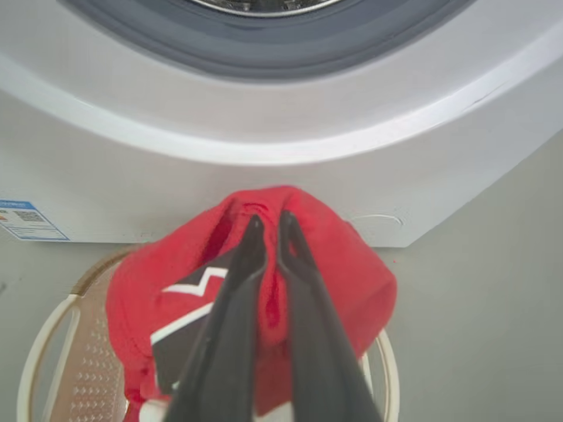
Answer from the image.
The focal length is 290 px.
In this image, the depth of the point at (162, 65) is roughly 21.2 cm.
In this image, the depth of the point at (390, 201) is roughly 36.2 cm.
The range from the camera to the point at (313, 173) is 30.1 cm.
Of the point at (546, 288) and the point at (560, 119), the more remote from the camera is the point at (546, 288).
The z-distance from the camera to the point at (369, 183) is 32.4 cm.
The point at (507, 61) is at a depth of 21.6 cm.
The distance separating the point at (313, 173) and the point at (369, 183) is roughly 6.9 cm.
